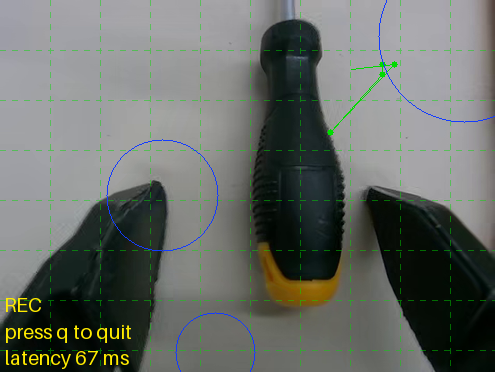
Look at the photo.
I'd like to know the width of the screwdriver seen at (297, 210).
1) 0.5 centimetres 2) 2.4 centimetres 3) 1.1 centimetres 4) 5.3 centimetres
2
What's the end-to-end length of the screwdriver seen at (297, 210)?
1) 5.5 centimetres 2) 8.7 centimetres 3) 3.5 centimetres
2
